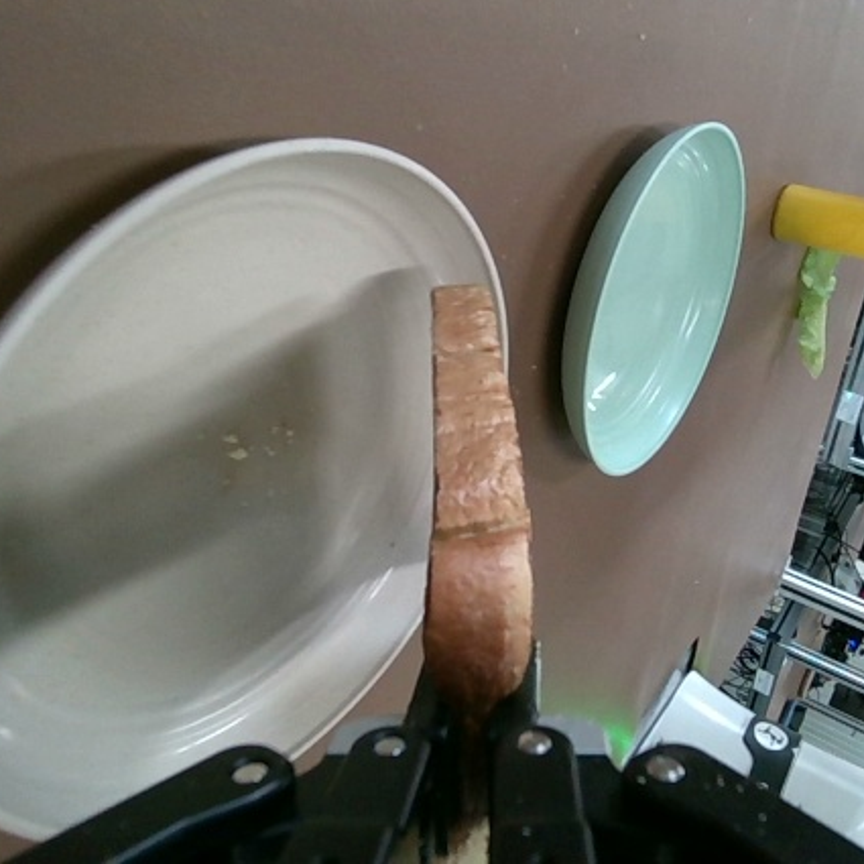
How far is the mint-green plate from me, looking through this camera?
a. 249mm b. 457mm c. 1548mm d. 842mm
b
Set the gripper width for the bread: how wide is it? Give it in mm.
17mm
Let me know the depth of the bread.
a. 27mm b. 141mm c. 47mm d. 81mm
b
